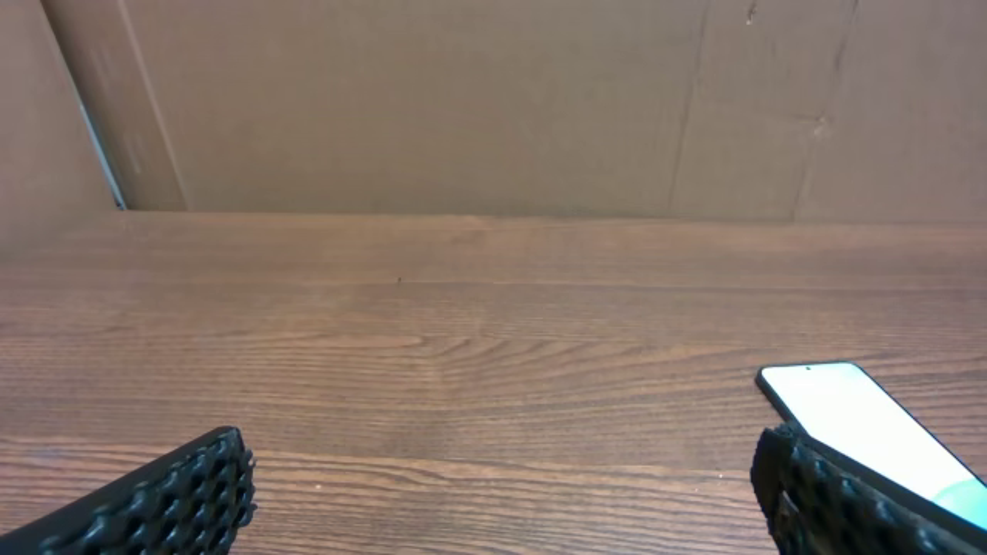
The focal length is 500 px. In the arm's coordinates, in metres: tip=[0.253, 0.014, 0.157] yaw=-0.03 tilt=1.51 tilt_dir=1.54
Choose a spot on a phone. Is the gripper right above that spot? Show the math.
Phone: at (824, 395)
Spot straight below the gripper: below the image
Offset right in the image ≈ 0.219 m
Offset up in the image ≈ 0.183 m
Image right, in the arm's axes = (cos(yaw), sin(yaw)) = (cos(-0.03), sin(-0.03)) = (1.000, -0.030)
Image up, in the arm's axes = (-sin(yaw), cos(yaw)) = (0.030, 1.000)
Move = offset right × image right + offset up × image up = 0.219 × (1.000, -0.030) + 0.183 × (0.030, 1.000) = (0.224, 0.176) m
New position = tip + move = (0.253, 0.014) + (0.224, 0.176) = (0.477, 0.190) m
Length of the move = √(0.224² + 0.176²) = 0.285 m
Lined up (within 0.02 m)? 0.285 ≥ 0.02, so no
